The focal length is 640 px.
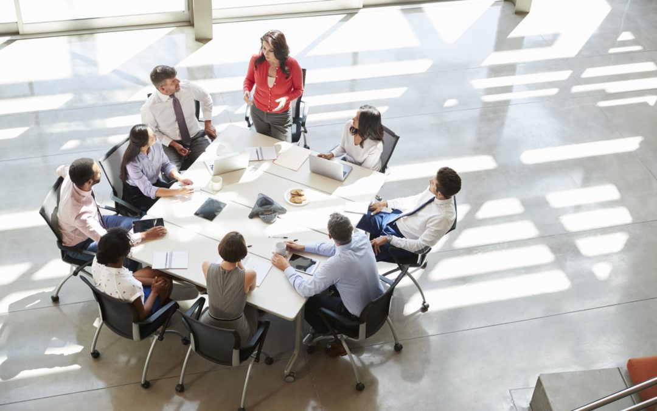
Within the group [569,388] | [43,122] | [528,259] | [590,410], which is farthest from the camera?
[43,122]

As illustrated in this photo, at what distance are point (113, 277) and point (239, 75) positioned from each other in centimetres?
396

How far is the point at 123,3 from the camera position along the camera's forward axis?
26.6 ft

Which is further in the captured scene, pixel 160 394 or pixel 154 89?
pixel 154 89

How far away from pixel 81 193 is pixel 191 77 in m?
3.20

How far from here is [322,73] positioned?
7.79m

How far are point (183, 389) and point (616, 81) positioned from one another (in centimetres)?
635

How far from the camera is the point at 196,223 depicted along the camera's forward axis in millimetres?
4906

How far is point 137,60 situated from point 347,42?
2635mm

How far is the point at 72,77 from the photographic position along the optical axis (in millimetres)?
7434

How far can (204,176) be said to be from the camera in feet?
17.4

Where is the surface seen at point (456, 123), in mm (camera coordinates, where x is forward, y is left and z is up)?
(7246, -1447, 928)

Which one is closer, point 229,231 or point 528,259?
point 229,231

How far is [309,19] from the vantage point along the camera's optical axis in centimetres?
868

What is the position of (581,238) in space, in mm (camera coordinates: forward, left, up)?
(6012, -2369, -314)

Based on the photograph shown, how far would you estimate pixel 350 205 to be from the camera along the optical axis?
202 inches

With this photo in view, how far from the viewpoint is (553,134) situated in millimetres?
7172

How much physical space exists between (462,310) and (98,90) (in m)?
4.73

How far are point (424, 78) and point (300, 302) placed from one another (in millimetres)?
4347

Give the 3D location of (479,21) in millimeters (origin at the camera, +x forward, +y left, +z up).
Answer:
(8922, -2103, 2564)

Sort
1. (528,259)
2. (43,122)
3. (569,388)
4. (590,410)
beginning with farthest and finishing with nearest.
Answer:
(43,122)
(528,259)
(569,388)
(590,410)

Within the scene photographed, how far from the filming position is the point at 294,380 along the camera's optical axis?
4793 millimetres
